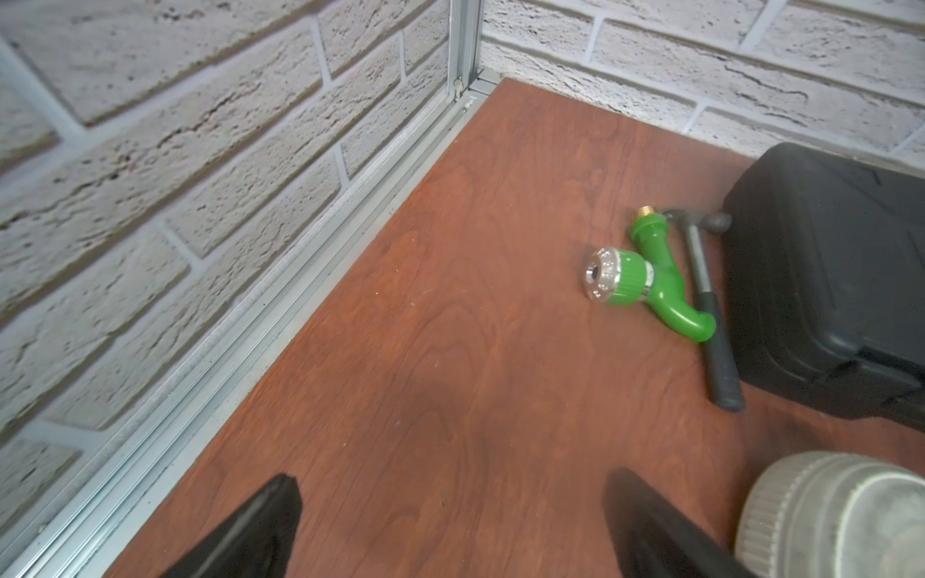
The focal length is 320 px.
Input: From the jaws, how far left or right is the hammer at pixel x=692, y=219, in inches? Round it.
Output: right: 8 in
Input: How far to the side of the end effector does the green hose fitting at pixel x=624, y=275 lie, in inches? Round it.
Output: right: 5 in
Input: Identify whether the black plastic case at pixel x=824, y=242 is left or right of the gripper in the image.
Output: right
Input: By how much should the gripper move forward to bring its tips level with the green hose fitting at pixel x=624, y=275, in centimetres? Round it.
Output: 15 cm
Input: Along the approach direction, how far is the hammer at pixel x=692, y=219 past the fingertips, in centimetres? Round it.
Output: 23 cm
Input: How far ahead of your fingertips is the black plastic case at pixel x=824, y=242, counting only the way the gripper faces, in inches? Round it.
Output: 5 in
